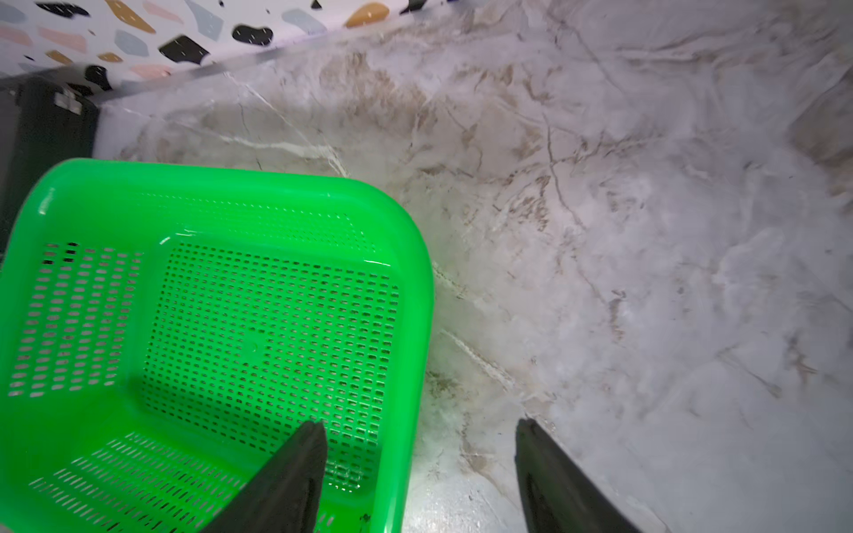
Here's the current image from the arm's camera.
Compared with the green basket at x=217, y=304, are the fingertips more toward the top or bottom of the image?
The fingertips are closer to the bottom edge than the green basket at x=217, y=304.
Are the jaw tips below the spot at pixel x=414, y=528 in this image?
No.
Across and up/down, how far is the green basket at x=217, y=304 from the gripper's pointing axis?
To center the green basket at x=217, y=304 on the tool axis, the gripper moves 8.3 inches left and 3.3 inches down.
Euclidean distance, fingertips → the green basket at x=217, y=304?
The separation between the fingertips and the green basket at x=217, y=304 measures 11.8 inches.
